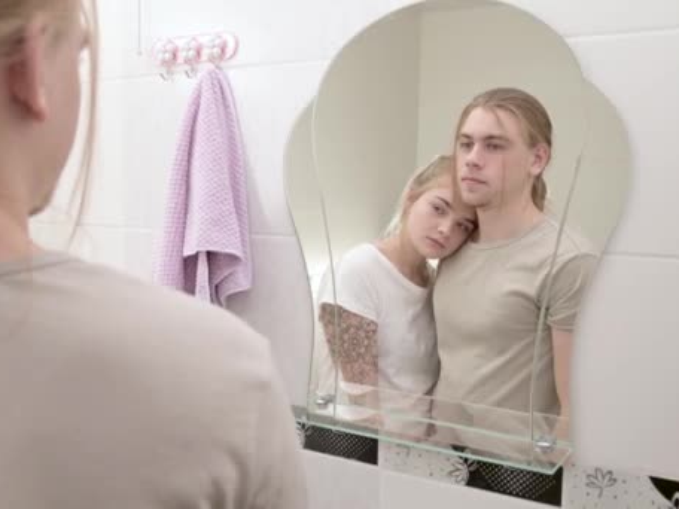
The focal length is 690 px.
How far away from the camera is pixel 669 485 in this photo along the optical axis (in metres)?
1.02

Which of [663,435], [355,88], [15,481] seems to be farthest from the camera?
[355,88]

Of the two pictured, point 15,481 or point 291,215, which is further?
point 291,215

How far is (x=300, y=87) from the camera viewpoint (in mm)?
1269

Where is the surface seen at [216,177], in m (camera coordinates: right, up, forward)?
(-0.23, 0.14, 1.28)

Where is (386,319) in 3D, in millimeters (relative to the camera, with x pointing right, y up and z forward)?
(83, -115, 1225)

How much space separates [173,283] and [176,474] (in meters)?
0.92

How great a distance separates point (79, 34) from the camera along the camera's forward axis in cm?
44

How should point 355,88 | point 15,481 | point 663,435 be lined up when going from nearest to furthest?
point 15,481
point 663,435
point 355,88

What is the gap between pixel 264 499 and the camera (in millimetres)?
467

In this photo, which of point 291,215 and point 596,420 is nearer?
point 596,420

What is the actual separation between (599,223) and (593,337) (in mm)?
172

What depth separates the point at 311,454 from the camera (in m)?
1.30

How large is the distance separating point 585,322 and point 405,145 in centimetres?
41

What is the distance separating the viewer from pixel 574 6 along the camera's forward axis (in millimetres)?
1049

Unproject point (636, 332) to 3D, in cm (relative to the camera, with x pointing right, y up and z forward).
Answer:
(44, -12, 103)

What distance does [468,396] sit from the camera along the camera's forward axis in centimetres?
115

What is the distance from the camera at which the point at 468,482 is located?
1159mm

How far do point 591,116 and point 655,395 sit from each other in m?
0.42

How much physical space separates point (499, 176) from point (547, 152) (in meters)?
0.08

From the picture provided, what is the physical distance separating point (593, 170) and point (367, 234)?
0.39 meters

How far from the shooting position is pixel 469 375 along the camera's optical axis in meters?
1.15

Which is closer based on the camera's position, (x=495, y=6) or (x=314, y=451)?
(x=495, y=6)
